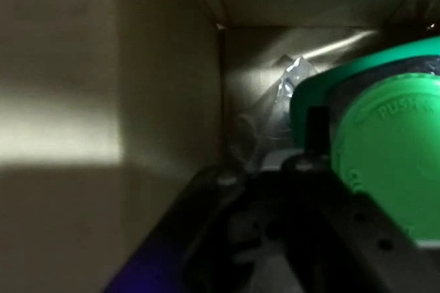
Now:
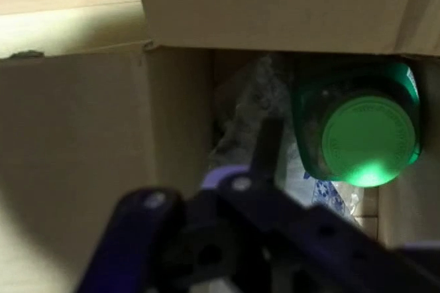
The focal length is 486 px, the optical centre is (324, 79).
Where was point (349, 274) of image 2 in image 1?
on the gripper
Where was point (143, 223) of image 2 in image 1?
on the gripper
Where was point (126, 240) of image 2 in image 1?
on the gripper
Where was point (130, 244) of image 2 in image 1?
on the gripper
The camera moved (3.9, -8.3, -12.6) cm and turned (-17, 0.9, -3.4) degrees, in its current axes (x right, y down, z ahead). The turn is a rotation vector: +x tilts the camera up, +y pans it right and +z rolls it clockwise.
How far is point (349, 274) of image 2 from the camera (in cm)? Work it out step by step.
Match in image 1: it moves with the camera, so can't triangulate
Estimated depth ~ 8.0 cm
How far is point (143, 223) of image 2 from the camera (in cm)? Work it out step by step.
Match in image 1: it moves with the camera, so can't triangulate
Estimated depth ~ 9.9 cm
